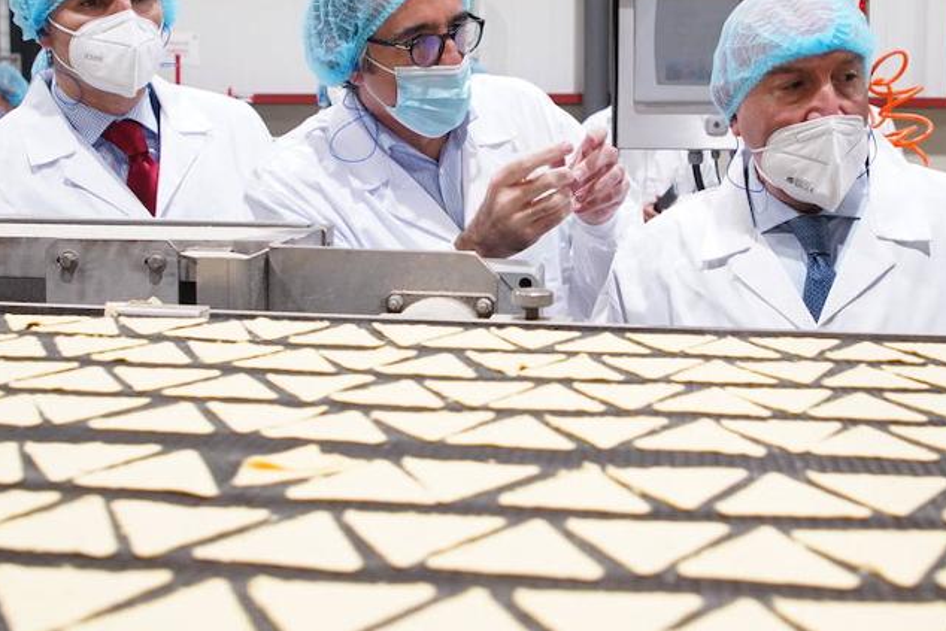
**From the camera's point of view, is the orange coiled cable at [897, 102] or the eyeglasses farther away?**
The orange coiled cable.

